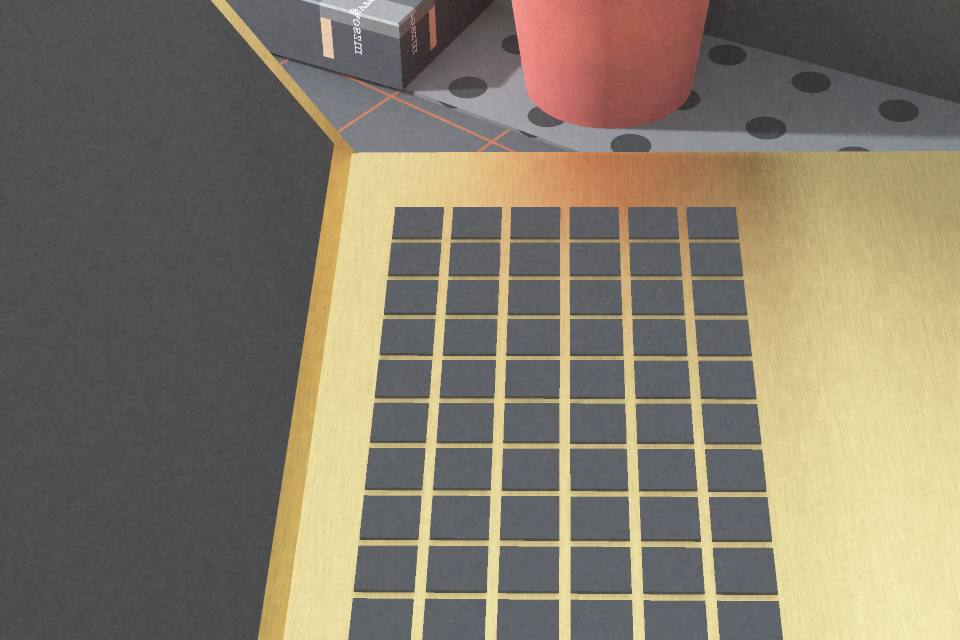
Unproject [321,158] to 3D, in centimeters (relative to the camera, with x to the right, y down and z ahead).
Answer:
(-5.2, -5.3, 65.6)

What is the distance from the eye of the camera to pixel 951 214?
645 millimetres

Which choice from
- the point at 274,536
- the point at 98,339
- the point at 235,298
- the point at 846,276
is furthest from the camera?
the point at 846,276

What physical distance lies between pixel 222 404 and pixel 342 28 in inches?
9.04

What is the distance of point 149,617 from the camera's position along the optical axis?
0.468 meters

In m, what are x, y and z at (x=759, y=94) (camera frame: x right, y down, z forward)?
(0.101, -0.082, 0.722)

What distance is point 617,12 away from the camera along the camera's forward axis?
670mm

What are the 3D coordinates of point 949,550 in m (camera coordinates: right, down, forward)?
(0.125, 0.061, 0.532)

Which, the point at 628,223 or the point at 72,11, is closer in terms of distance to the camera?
the point at 72,11

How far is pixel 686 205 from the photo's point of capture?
65.2cm

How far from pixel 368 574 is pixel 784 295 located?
0.552 feet

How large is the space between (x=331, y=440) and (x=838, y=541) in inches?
5.71

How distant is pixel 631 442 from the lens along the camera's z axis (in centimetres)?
56.7

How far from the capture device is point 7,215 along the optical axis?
488 mm

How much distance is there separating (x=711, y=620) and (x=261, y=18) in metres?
0.328

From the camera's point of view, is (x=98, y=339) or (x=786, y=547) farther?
(x=786, y=547)

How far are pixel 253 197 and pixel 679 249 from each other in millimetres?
136

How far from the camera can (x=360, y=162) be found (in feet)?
2.216

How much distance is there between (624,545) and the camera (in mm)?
536

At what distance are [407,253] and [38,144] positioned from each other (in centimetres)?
15.3

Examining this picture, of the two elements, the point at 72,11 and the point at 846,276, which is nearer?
the point at 72,11

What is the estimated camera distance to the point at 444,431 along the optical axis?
1.873 feet

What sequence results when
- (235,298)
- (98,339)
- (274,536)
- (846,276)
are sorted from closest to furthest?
(98,339)
(274,536)
(235,298)
(846,276)
